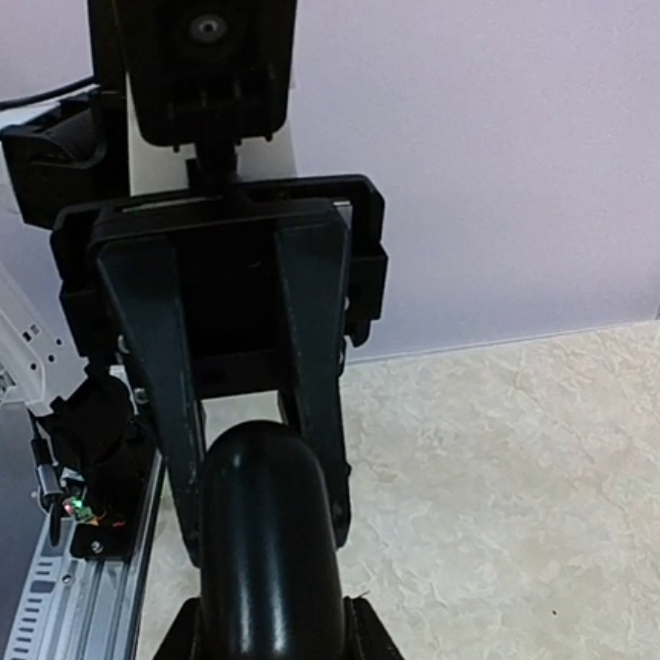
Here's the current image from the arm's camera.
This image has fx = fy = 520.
### Alignment to the case @ (267, 570), two components please: lateral and vertical. Report lengths in inches. Format: JSON Use signs: + is right and down.
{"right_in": -0.1, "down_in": -1.0}

### How far into the scene is the case @ (267, 570), counting from the camera? Report lengths in inches. Format: JSON
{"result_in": 3.0}

